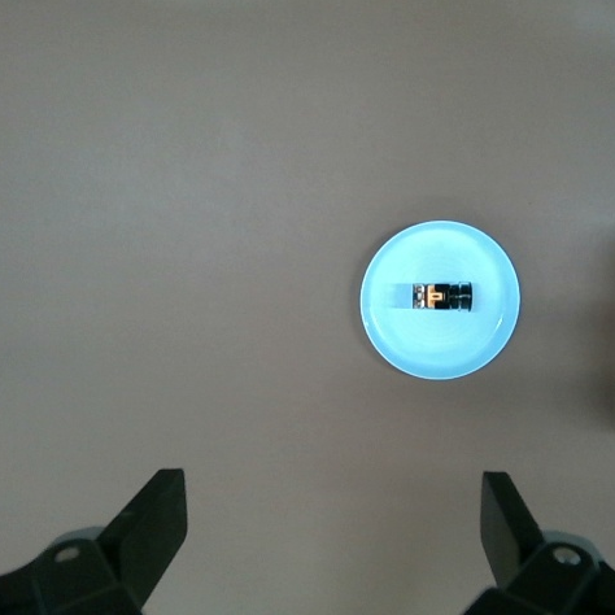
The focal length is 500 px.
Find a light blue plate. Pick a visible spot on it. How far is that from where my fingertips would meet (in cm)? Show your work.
Where the fingertips would meet: pixel (333, 499), depth ≈ 16.4 cm
Light blue plate: pixel (428, 343), depth ≈ 60.6 cm
Forward = object depth − fingertip depth = 60.6 − 16.4 = 44.2 cm
Right of the fingertips ≈ 8.7 cm
Down from the fingertips ≈ -2.1 cm
Total distance = √(forward² + right² + down²) = √(44.2² + 8.7² + (-2.1)²) = 45.1 cm
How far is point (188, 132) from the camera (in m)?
0.579
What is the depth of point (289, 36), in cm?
56.8
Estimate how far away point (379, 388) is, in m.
0.617
